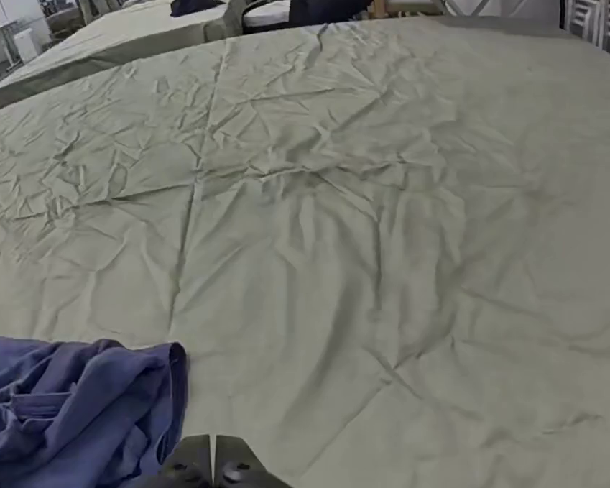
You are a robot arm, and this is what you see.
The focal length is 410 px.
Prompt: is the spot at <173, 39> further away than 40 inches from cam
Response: yes

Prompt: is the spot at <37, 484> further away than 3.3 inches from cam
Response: yes

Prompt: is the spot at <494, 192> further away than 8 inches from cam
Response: yes

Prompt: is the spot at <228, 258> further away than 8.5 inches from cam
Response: yes

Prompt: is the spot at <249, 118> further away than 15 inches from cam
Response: yes

